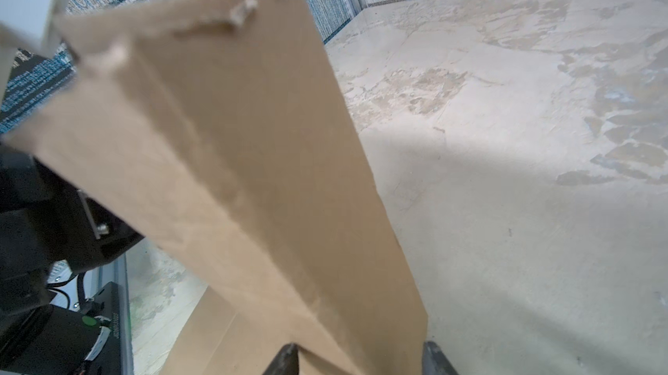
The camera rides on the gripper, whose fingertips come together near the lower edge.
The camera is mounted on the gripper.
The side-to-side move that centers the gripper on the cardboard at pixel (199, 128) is 2.7 centimetres to the left.
